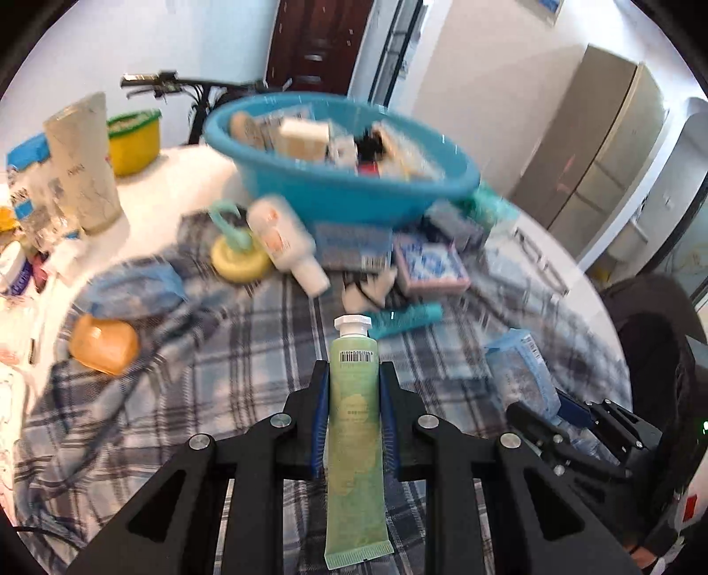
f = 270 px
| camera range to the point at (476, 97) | 1095 millimetres |
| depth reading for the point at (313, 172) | 179 millimetres |
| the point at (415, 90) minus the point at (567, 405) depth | 977 millimetres |
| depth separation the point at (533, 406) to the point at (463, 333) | 85 millimetres |
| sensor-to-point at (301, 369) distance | 191 millimetres |
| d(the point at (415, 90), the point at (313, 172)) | 1447 millimetres |
